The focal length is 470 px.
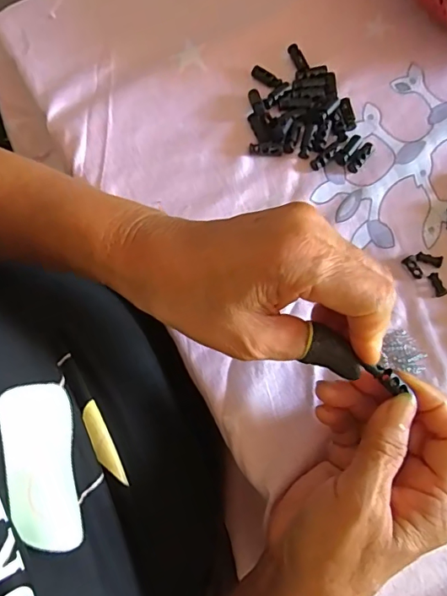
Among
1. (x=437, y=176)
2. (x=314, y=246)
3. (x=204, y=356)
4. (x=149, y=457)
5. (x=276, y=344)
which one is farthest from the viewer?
(x=437, y=176)

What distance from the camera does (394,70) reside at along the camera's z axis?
385mm

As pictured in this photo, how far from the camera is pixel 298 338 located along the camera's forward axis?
22.6cm

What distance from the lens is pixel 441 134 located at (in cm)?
36.6

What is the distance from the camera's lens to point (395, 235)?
341 mm

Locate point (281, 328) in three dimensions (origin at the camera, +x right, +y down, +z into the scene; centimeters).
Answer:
(2.7, 1.5, 22.2)

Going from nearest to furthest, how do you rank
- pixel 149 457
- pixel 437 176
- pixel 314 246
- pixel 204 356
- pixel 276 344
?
pixel 314 246
pixel 276 344
pixel 149 457
pixel 204 356
pixel 437 176

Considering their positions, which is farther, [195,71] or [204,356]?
[195,71]

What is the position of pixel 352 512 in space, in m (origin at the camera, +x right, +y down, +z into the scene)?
(0.059, 0.099, 0.214)

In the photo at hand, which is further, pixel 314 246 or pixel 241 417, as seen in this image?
pixel 241 417

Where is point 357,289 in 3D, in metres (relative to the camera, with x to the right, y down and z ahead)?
(0.056, -0.004, 0.201)

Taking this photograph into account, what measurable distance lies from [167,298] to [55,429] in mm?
89

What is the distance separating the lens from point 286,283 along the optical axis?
200 millimetres

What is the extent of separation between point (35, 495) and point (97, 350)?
0.091 m

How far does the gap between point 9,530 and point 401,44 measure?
430mm

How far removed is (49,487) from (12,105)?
14.97 inches

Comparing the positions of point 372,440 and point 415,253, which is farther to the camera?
point 415,253

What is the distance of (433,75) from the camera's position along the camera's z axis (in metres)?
0.384

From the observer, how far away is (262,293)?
0.205m

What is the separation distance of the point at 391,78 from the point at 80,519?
0.379 meters

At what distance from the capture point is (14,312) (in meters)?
0.256

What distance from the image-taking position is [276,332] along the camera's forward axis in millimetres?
221

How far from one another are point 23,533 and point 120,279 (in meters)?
0.124
